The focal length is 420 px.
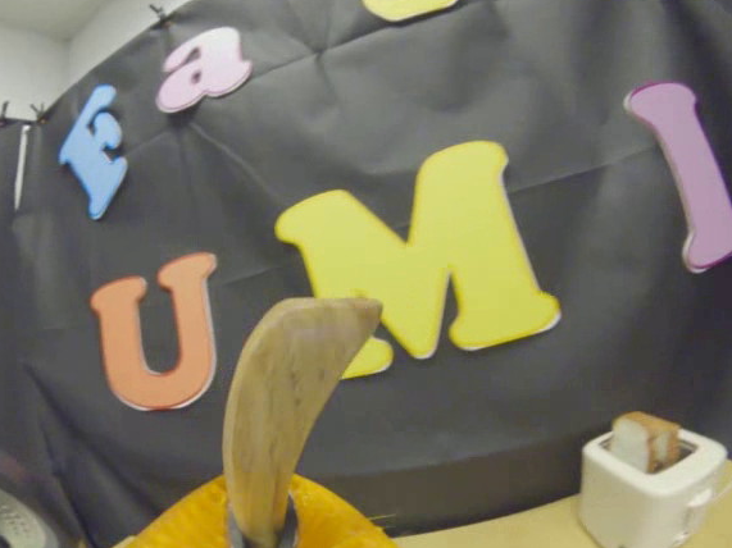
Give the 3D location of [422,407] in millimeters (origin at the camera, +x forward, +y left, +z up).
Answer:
(572, -89, -210)

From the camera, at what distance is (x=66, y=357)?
0.74 metres

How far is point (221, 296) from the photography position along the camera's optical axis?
2.234 feet

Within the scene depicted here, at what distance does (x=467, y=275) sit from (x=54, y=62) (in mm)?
2610

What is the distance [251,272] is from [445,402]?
38.3cm

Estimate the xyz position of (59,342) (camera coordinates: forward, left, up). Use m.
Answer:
(0.754, 0.683, -0.165)

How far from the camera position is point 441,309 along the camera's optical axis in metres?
0.58

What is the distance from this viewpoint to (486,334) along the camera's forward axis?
0.56 meters

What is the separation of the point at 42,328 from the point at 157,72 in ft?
2.50

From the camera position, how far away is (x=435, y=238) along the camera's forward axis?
58.6cm

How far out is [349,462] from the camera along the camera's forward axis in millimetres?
585

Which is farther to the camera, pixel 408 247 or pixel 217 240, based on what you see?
pixel 217 240

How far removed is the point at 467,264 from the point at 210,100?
60.0cm

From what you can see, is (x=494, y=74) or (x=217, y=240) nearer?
(x=494, y=74)

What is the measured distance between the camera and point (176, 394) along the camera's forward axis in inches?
26.32

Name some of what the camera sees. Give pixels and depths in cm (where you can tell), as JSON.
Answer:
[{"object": "spoon", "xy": [289, 393], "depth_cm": 9.5}, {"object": "toaster", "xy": [648, 502]}]

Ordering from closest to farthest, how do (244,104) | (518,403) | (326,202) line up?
(518,403), (326,202), (244,104)

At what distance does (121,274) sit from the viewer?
29.05 inches
